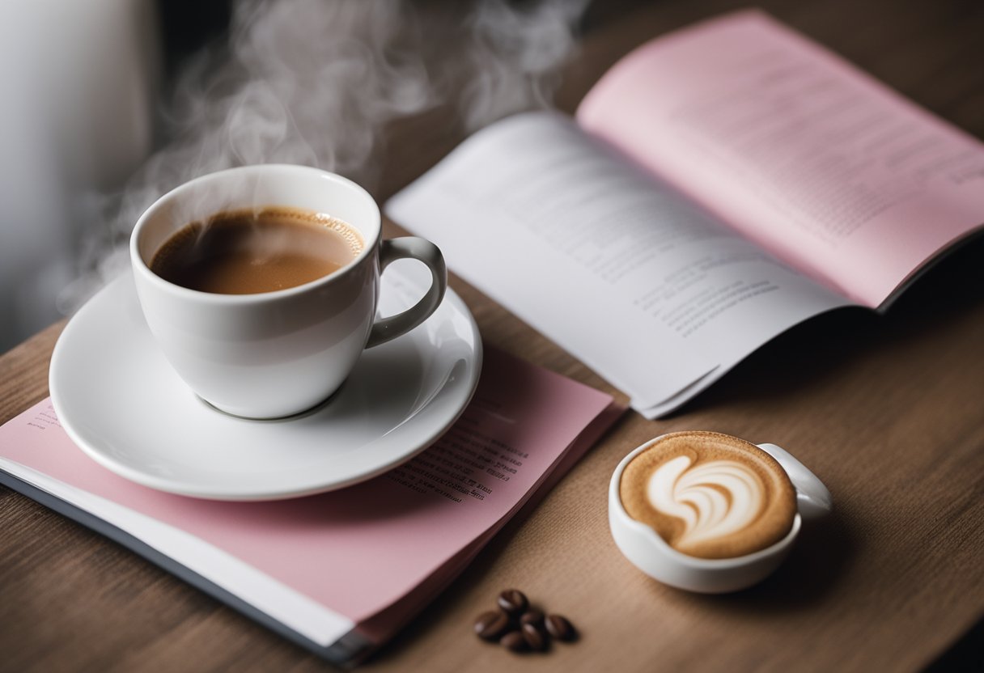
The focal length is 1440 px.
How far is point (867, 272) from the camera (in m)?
0.58
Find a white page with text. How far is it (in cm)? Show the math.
Pixel: (604, 259)
Opposite edges: (430, 172), (769, 337)
Apparent size = √((769 - 430)² + (337 - 172)²) = 377 px
Physical size ≈ 15.7 cm
Distance = focal length · physical size / apparent size = 1440 · 15.7 / 377 = 60.0 cm
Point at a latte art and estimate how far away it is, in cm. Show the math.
Pixel: (709, 495)
Opposite edges: (622, 476), (795, 513)
Apparent size = √((795 - 622)² + (513 - 476)²) = 177 px
Physical size ≈ 5.7 cm
Distance = focal length · physical size / apparent size = 1440 · 5.7 / 177 = 46.4 cm
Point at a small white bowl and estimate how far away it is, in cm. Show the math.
Pixel: (712, 569)
Opposite edges: (622, 551), (829, 512)
Apparent size = √((829 - 622)² + (551 - 512)²) = 211 px
Physical size ≈ 6.7 cm
Distance = focal length · physical size / apparent size = 1440 · 6.7 / 211 = 45.7 cm
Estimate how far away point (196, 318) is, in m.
0.47
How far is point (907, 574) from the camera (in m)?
0.48
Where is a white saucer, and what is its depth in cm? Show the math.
Pixel: (244, 450)
Opposite edges: (55, 409), (468, 398)
Apparent size = √((468 - 55)² + (409 - 398)²) = 413 px
Physical size ≈ 14.3 cm
Distance = focal length · physical size / apparent size = 1440 · 14.3 / 413 = 49.9 cm
